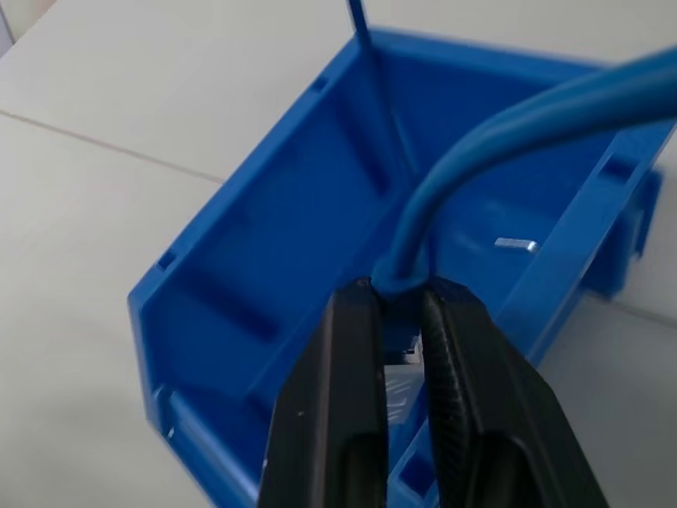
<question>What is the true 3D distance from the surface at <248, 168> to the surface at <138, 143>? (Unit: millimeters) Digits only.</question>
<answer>263</answer>
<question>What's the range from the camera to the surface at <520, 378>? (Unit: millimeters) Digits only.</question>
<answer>65</answer>
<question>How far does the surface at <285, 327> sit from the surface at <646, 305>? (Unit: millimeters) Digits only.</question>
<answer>167</answer>
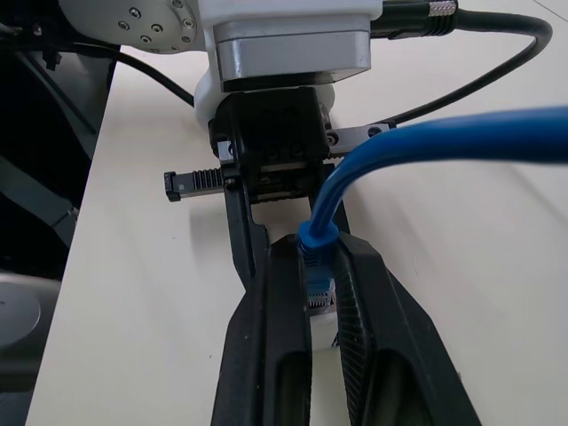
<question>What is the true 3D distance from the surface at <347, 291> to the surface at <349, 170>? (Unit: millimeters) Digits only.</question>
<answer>26</answer>
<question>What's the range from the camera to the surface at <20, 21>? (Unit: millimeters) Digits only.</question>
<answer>170</answer>
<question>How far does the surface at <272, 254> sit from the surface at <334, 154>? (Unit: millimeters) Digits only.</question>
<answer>75</answer>
